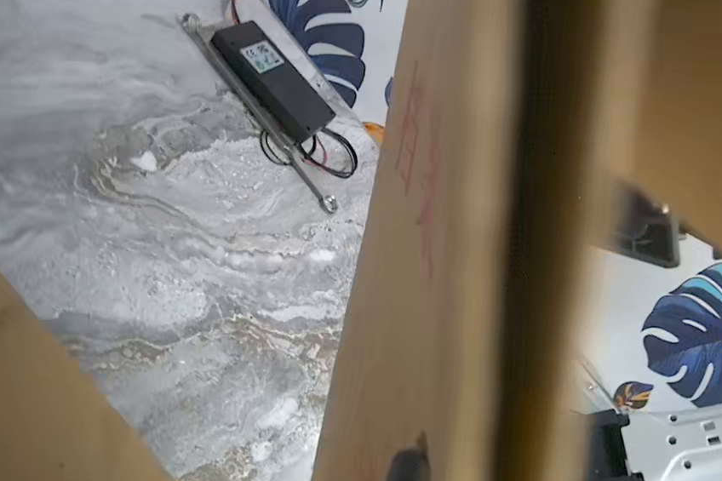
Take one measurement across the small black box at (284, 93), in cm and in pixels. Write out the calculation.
Physical size ≈ 14.0 cm
Edge pixels: (226, 27), (317, 130)
Apparent size = √((317 − 226)² + (130 − 27)²) = 137 px
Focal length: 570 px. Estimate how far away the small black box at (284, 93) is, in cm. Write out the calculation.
Distance = focal length × physical size / apparent size = 570 × 14.0 / 137 = 58.2 cm
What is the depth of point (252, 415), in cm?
42.2
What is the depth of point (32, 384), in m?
0.332
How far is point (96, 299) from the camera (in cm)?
38.6
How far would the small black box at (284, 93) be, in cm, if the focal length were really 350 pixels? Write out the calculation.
Distance = focal length × physical size / apparent size = 350 × 14.0 / 137 = 35.8 cm
